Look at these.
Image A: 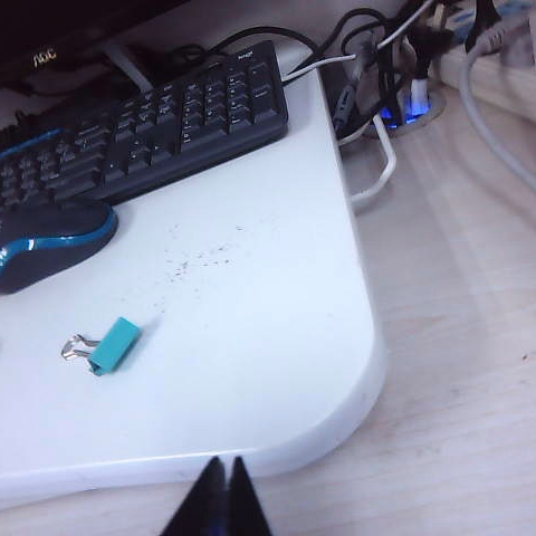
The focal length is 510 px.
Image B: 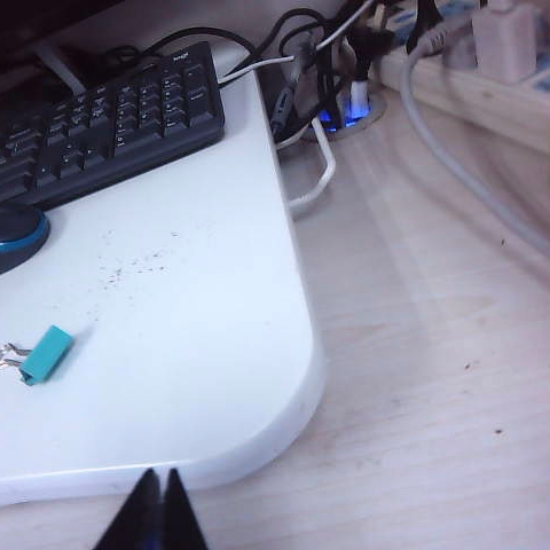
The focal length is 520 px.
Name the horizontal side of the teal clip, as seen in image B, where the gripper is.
right

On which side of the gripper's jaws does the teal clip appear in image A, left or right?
left

